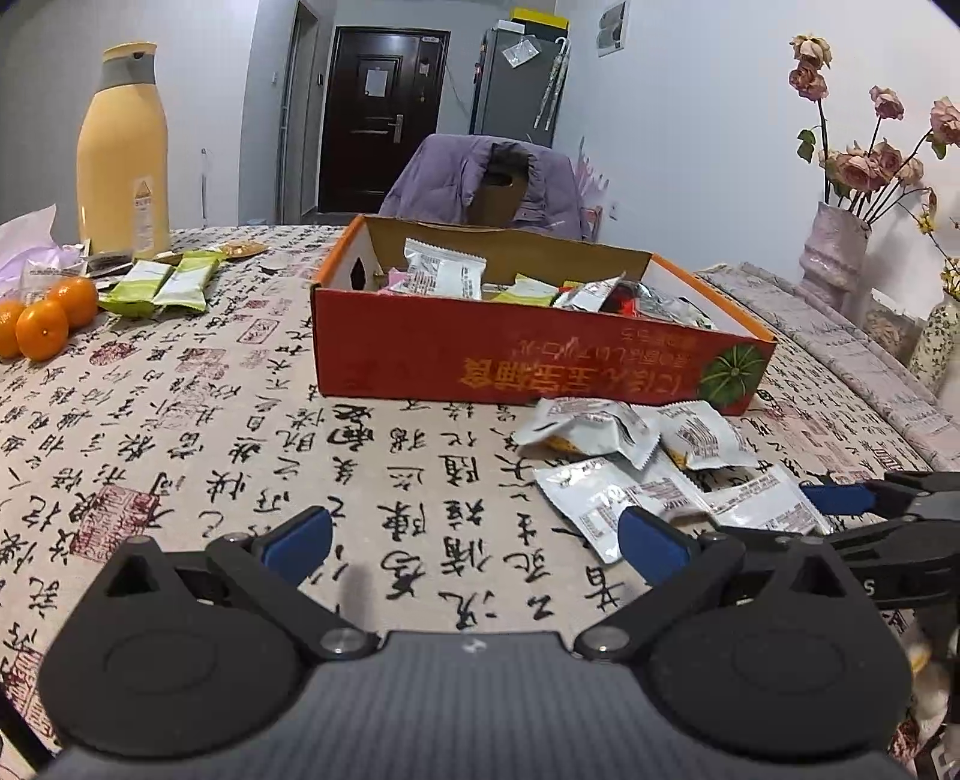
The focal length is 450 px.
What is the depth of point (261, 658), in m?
0.050
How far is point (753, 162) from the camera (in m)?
0.967
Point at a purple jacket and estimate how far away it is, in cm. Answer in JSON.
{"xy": [438, 182], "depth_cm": 113.5}
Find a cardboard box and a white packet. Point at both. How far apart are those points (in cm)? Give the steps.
Cardboard box: at (375, 345), depth ≈ 25.0 cm
White packet: at (585, 426), depth ≈ 23.0 cm
Difference across the image ≈ 12.3 cm
Depth difference = 25.0 - 23.0 = 2.0 cm
Total distance = √(difference across the image² + depth difference²) = √(12.3² + 2.0²) = 12.5 cm
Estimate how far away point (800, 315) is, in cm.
63.9
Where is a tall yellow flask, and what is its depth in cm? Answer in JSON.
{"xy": [138, 218], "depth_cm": 41.2}
